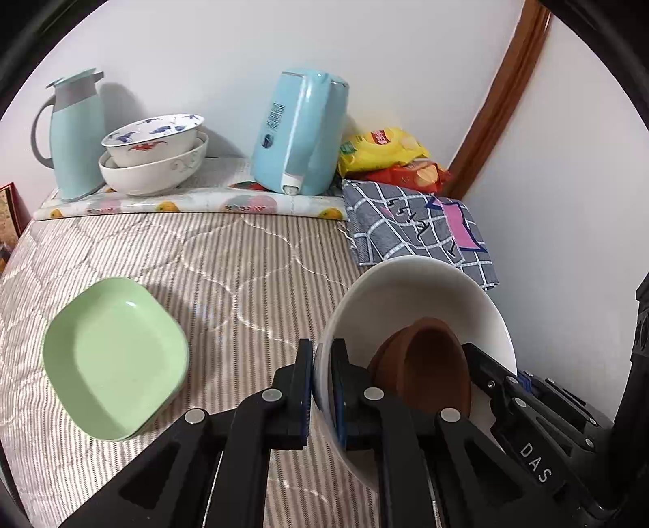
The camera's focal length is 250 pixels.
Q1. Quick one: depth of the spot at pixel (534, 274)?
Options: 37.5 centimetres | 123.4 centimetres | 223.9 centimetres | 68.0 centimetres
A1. 37.5 centimetres

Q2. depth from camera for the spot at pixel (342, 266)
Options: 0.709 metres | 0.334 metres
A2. 0.334 metres

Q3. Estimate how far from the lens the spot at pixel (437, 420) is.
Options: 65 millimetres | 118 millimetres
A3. 65 millimetres

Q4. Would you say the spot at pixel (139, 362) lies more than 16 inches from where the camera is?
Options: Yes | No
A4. No

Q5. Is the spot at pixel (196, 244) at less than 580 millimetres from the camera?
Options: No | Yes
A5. Yes

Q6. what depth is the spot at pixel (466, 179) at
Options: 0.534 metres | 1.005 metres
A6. 0.534 metres

